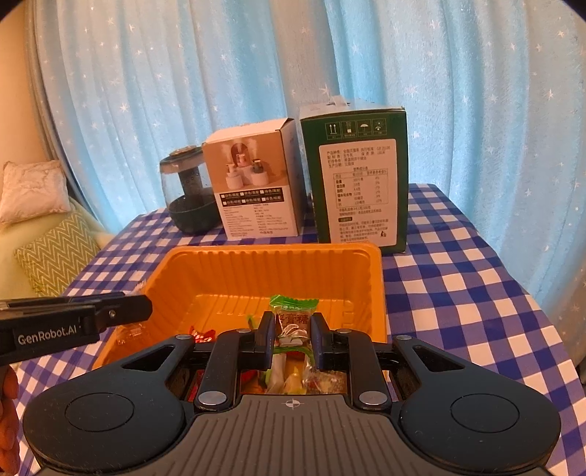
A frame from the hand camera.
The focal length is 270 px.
Depth estimate for the spot at 468,330, please. In cm, please. Answer in JSON.
Answer: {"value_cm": 24.9}
As seen in the photo, which lies farther from the camera: the spot at 116,224 or the spot at 365,169? Answer in JSON.
Answer: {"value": "spot at 116,224"}
What's the distance from my viewpoint to the spot at 458,169, in cm? Answer in JSON.
Answer: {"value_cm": 57.1}
